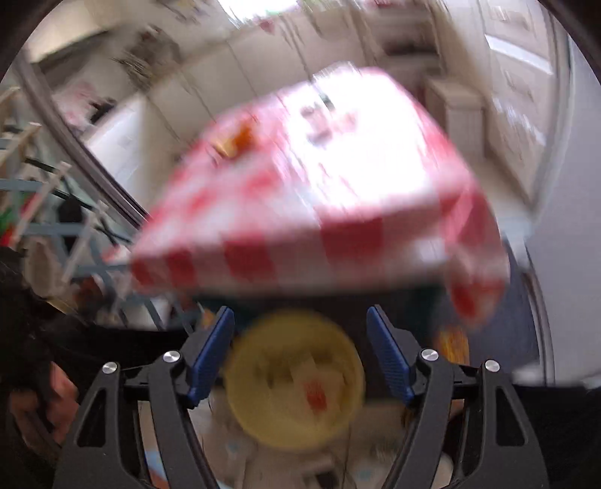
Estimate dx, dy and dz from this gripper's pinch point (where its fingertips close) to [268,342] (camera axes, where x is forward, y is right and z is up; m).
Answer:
(0.262, -0.059, -0.126)

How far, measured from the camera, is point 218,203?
0.31 m

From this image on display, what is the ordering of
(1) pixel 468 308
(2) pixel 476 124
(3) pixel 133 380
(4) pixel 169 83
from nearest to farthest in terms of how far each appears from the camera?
(3) pixel 133 380, (1) pixel 468 308, (2) pixel 476 124, (4) pixel 169 83

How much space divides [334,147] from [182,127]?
65.68 inches

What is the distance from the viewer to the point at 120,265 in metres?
0.46

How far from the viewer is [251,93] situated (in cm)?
121.8

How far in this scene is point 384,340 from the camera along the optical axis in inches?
3.63

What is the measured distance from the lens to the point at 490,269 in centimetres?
15.5

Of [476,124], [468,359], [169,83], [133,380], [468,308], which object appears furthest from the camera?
[169,83]

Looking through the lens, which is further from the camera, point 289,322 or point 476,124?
point 476,124

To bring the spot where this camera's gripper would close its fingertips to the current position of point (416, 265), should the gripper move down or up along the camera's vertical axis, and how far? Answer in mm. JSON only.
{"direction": "up", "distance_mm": 25}

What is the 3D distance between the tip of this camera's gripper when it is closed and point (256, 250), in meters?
0.12

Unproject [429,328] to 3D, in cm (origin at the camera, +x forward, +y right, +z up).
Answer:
(47.2, 30.9, -18.5)

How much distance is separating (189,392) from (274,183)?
0.26m

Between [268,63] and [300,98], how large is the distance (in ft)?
3.17

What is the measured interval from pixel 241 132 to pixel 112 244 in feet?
1.81

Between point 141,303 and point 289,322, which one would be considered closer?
point 289,322

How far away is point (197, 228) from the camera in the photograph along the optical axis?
289mm

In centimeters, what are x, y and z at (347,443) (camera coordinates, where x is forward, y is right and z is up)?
(39.6, 11.1, -44.9)

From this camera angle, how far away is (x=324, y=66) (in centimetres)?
103.2

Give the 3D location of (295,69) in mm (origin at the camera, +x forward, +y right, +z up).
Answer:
(1063, -32, 1088)

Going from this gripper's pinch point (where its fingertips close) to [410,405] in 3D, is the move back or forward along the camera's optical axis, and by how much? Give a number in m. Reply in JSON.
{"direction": "back", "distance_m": 0.070}

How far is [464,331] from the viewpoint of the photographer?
0.44m

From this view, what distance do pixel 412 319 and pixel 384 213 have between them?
370 mm

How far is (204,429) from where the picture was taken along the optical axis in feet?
1.67

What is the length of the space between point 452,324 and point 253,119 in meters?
0.70

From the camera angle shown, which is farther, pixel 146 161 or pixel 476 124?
pixel 146 161
